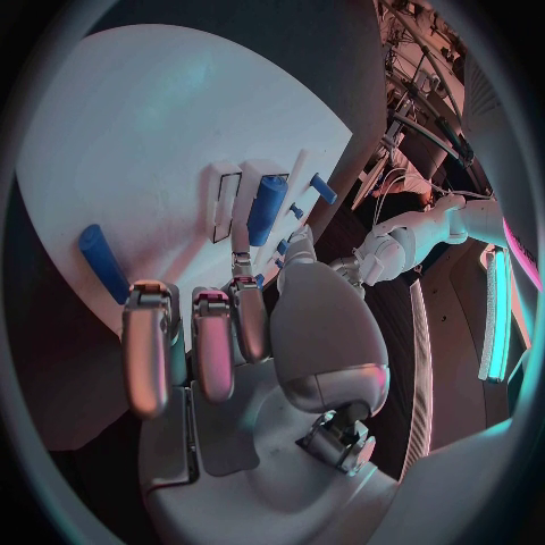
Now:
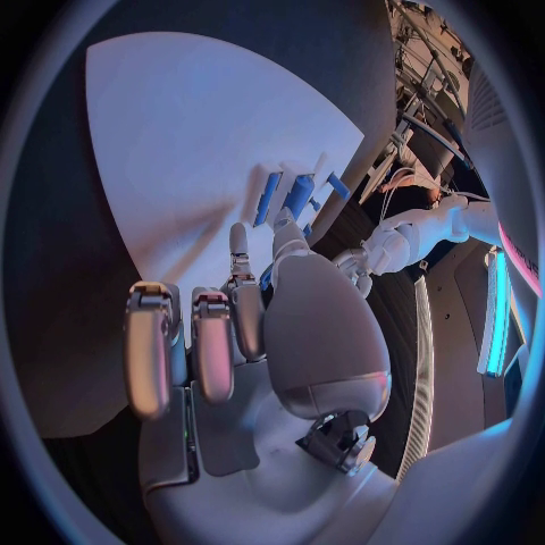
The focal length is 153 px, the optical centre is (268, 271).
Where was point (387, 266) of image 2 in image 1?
[381, 274]
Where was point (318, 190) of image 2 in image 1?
[299, 194]
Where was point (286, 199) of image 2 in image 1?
[253, 206]
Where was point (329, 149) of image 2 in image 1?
[310, 146]
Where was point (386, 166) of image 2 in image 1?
[378, 170]
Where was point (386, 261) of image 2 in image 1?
[379, 270]
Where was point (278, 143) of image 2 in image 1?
[235, 137]
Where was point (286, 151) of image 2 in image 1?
[249, 147]
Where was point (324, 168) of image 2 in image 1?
[304, 168]
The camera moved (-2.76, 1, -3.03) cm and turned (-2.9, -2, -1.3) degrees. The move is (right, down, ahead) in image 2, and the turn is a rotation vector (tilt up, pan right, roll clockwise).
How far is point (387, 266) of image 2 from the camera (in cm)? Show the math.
Same point in image 1: (381, 274)
Lens distortion: too large to triangulate
Depth by eye ≈ 30.0 cm
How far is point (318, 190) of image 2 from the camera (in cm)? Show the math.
Same point in image 1: (299, 194)
Lens distortion: too large to triangulate
Depth by eye ≈ 24.4 cm
